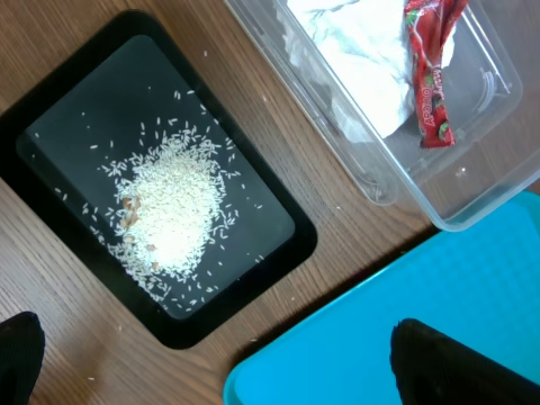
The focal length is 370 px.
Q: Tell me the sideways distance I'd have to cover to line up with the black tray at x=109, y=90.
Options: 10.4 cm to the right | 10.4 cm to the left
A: 10.4 cm to the left
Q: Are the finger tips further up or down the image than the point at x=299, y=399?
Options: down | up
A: up
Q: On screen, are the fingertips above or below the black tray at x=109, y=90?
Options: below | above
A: below
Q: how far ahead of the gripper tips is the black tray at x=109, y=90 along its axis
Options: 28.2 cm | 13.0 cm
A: 28.2 cm
